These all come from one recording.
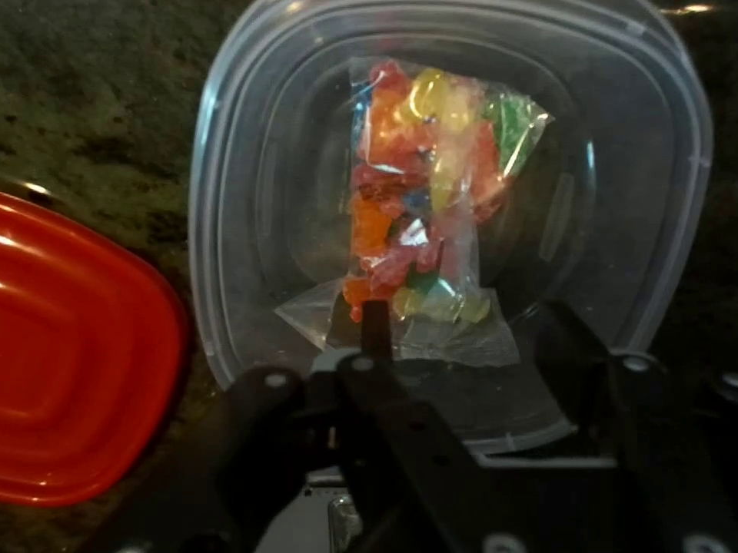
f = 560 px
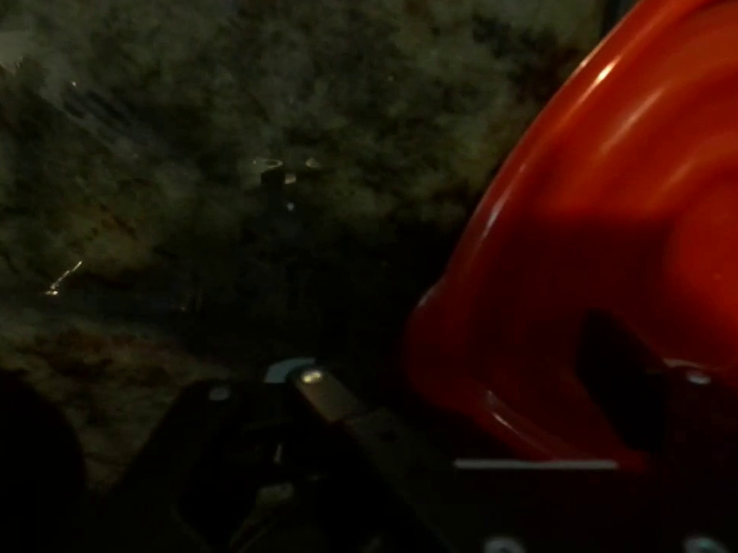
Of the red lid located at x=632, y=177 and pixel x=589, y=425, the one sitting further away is pixel x=589, y=425.
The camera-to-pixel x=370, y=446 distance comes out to 9 centimetres.
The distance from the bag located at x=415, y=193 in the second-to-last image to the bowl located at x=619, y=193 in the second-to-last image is 7 centimetres.
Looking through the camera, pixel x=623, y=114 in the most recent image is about 14 centimetres away.
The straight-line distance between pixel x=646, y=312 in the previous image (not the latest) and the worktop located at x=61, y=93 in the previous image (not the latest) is 24 centimetres.
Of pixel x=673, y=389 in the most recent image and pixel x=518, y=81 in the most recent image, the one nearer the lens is pixel x=673, y=389 in the most recent image.
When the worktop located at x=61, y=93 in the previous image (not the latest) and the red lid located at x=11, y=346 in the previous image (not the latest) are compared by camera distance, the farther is the red lid.
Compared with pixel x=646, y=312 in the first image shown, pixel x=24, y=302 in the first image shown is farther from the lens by 7 centimetres.
